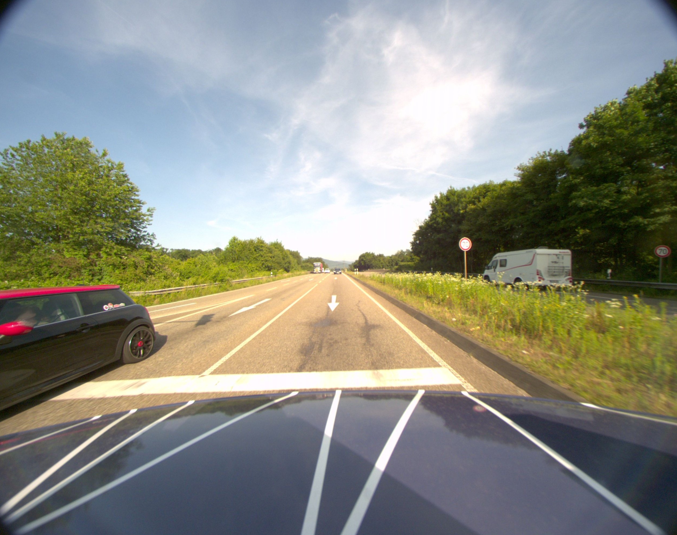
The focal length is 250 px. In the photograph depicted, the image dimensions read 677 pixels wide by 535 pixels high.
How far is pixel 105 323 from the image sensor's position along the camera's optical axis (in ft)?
13.0

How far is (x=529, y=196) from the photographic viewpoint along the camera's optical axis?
2098 cm

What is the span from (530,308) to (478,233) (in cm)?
2656

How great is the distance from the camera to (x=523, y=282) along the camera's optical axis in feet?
51.3

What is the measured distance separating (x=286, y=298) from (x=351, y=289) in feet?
18.4

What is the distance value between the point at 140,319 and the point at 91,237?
14.6 meters

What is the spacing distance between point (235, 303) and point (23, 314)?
1037cm

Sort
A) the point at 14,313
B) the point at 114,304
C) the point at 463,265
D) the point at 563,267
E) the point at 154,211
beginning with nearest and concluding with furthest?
the point at 14,313
the point at 114,304
the point at 563,267
the point at 154,211
the point at 463,265

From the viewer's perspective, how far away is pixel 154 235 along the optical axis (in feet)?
70.0

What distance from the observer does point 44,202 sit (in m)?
13.6

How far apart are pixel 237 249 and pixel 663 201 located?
165 feet

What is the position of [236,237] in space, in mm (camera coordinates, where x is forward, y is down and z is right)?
(52916, -6387, -22047)

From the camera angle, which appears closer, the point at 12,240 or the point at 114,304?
the point at 114,304

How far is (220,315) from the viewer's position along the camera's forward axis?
9720 mm

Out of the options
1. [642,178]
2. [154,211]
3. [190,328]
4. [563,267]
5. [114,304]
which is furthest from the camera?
[154,211]

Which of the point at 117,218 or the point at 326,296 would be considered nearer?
the point at 326,296

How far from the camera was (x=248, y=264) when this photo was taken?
4171 cm

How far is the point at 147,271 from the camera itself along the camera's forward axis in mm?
17281

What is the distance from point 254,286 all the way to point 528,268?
24031mm

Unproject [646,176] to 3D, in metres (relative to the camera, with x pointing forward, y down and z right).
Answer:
(16.20, -6.02, 20.42)

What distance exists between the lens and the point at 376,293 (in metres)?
14.0

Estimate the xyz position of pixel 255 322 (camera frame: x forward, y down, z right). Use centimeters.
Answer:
(788, 179, -268)

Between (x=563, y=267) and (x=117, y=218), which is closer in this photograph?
(x=563, y=267)
